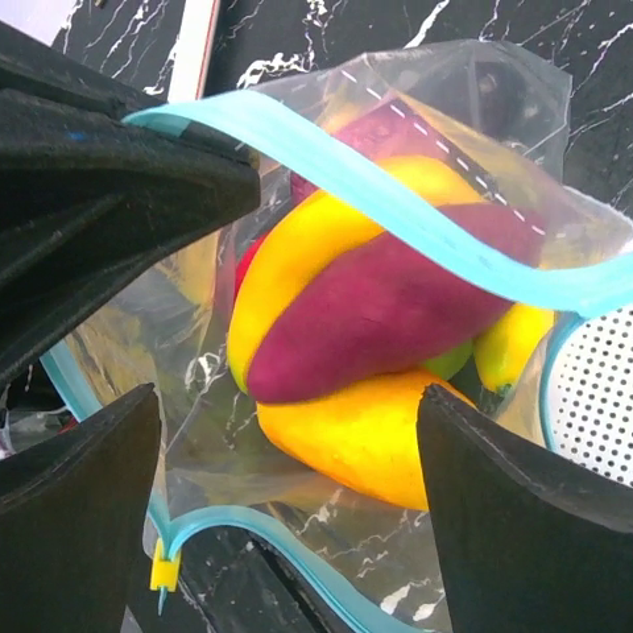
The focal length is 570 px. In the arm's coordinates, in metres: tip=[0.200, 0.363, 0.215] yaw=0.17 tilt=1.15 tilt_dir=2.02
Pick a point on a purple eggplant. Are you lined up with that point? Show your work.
Purple eggplant: at (381, 317)
Spot straight below the gripper: (385, 405)
Error right in the image ≈ 0.008 m
Error up in the image ≈ 0.028 m
Image right, in the arm's axes = (cos(yaw), sin(yaw)) = (cos(0.17), sin(0.17)) = (0.986, 0.169)
Image up, in the arm's axes = (-sin(yaw), cos(yaw)) = (-0.169, 0.986)
Move = error right * image right + error up * image up = 0.008 * (0.986, 0.169) + 0.028 * (-0.169, 0.986) = (0.003, 0.029) m
Target = tip + move = (0.200, 0.363) + (0.003, 0.029) = (0.203, 0.392) m
Distance to move = sqrt(0.003^2 + 0.029^2) = 0.029 m
Lined up (within 0.02 m)? 0.029 >= 0.02, so no
